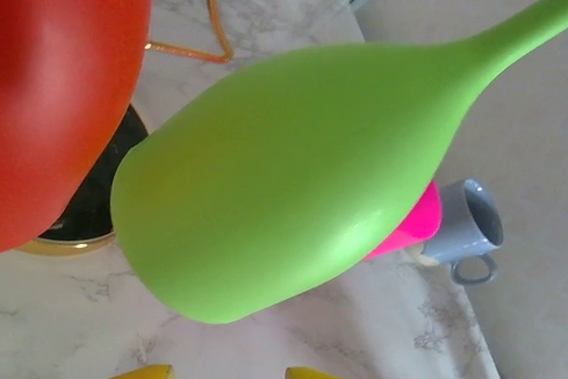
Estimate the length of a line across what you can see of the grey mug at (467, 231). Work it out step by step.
Real size: about 11.0 cm
Edges: (451, 273), (485, 190)
Size in the image = sqrt((485 - 451)^2 + (273 - 190)^2) = 90 px
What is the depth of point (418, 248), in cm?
56.2
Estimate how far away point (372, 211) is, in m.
0.126
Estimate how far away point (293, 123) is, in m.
0.120
